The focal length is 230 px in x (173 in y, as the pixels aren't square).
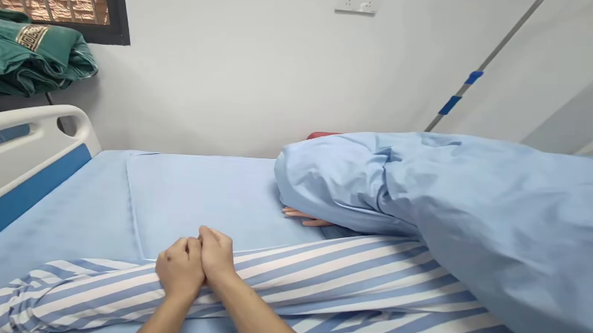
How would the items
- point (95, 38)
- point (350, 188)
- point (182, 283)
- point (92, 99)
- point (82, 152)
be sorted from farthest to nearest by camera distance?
1. point (92, 99)
2. point (95, 38)
3. point (82, 152)
4. point (350, 188)
5. point (182, 283)

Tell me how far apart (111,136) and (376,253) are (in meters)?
1.275

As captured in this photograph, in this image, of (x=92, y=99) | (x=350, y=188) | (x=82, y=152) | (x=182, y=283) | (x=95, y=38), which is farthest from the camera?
(x=92, y=99)

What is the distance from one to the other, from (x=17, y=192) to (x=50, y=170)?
0.433 feet

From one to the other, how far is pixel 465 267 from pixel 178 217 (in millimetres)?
514

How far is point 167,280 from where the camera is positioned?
275 mm

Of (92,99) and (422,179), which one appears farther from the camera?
(92,99)

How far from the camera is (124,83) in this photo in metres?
0.949

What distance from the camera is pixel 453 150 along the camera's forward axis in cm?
49.8

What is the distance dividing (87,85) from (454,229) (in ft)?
4.787

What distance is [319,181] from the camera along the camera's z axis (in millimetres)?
548

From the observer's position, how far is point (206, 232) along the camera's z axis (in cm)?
33.7

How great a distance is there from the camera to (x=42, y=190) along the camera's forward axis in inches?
16.77

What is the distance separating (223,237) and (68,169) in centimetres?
62.9

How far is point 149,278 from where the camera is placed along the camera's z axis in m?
0.294

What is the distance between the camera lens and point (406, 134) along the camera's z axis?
2.112 ft

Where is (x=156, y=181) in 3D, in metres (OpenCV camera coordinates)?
(-0.423, 0.061, 0.616)

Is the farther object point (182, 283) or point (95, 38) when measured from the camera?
point (95, 38)

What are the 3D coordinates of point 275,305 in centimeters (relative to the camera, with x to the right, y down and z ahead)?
(-3.3, 28.9, 36.2)

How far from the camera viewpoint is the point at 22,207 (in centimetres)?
36.5

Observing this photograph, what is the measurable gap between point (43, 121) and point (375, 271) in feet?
2.745

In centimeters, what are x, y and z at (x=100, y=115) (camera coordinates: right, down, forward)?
(-99.0, -35.9, 93.9)
